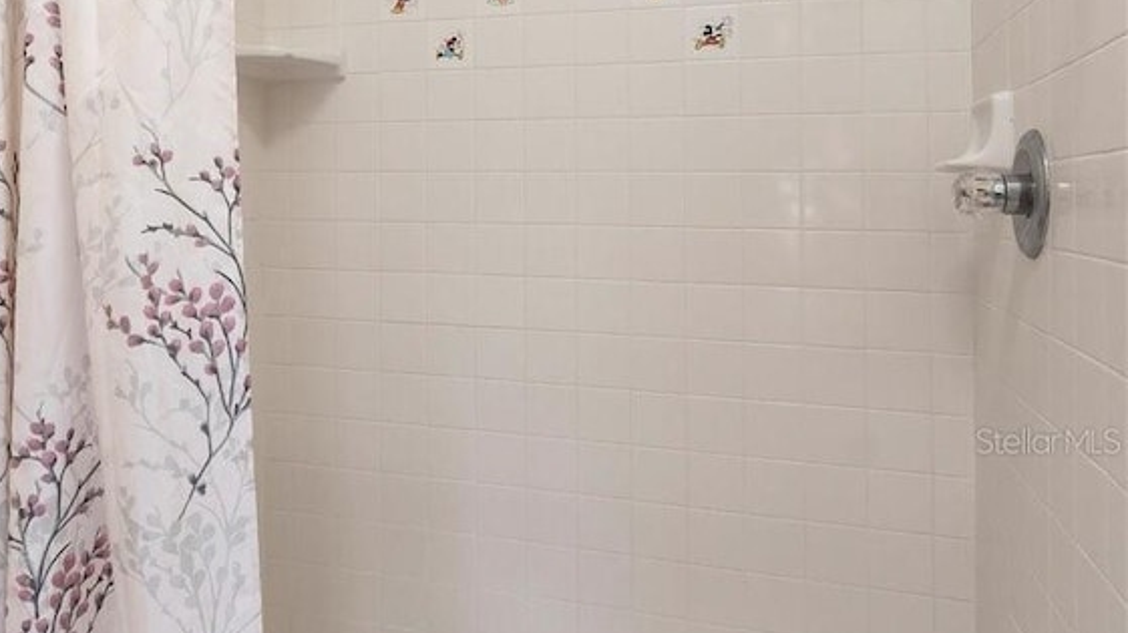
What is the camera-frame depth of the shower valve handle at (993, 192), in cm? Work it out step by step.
Edge pixels: (953, 187), (1033, 199)
Real size across the line of sight: about 9.8 cm
Size in the image = sqrt((1033 - 953)^2 + (199 - 187)^2) = 81 px
Focal length: about 1070 px
Distance from the camera = focal length * real size / size in the image = 1070 * 9.8 / 81 = 129.5 cm
